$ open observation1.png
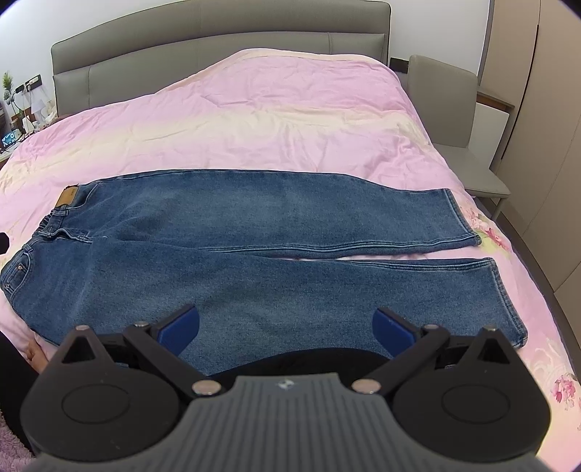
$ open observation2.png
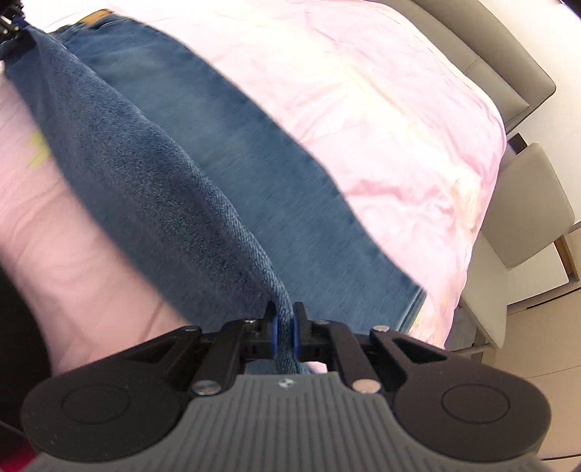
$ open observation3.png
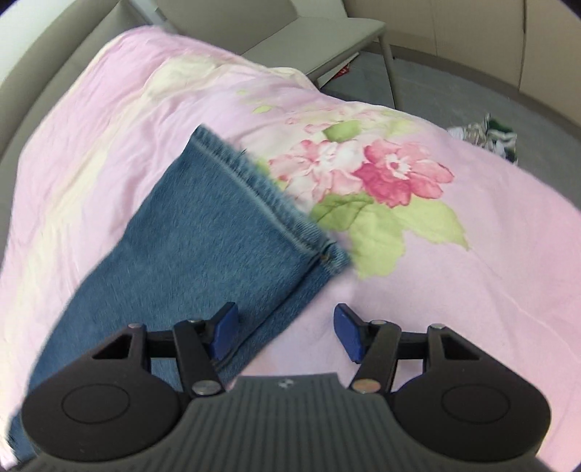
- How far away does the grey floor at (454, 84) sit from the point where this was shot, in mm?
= 940
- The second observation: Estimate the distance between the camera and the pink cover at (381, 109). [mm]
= 553
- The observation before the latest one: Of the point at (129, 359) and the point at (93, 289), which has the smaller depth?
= point at (129, 359)
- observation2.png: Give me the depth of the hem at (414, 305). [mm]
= 342
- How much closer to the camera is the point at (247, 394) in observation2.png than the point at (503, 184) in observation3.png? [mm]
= 96
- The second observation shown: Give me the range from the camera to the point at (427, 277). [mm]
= 382
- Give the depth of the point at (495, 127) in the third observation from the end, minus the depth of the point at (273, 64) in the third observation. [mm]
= 549
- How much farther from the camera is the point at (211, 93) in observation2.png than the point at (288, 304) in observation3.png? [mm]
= 210
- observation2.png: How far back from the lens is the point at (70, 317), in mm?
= 194
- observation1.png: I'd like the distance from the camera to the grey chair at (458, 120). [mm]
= 1045
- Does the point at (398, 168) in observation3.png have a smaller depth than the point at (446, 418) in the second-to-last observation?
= no
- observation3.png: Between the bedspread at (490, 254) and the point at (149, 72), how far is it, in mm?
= 716
